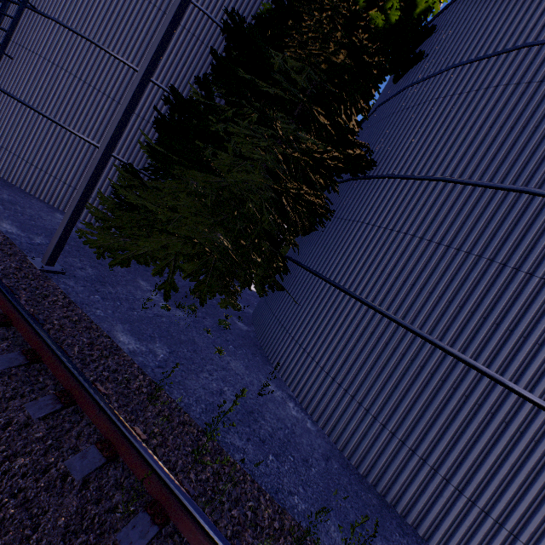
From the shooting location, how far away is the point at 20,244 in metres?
6.13

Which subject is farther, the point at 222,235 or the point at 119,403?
the point at 222,235

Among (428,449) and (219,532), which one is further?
(428,449)

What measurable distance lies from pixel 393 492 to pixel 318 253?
18.5 feet

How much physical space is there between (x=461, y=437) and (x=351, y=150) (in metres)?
6.52

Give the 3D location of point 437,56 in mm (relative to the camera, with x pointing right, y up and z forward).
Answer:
(4608, 6037, 7621)

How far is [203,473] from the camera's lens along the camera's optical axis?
313 cm

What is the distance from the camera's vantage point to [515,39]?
584 cm

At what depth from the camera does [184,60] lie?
33.4 ft

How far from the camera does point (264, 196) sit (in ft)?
28.3

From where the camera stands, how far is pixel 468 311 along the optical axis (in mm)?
4797

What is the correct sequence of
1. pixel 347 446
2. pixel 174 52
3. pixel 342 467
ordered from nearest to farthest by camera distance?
1. pixel 342 467
2. pixel 347 446
3. pixel 174 52

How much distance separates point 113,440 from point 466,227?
21.1ft

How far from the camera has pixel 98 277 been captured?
22.1ft

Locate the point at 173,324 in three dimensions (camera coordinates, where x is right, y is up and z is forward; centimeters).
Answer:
(-238, -126, 655)

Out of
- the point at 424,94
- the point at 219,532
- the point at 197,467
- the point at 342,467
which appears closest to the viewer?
the point at 219,532

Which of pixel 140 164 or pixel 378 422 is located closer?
pixel 378 422

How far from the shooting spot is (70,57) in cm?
975

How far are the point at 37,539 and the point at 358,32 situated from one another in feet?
30.1

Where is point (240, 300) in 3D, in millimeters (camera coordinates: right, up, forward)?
(-1473, -1277, 12570)

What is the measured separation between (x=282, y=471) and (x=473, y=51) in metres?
9.83

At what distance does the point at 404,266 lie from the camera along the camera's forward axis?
227 inches

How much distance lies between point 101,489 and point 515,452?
5436mm
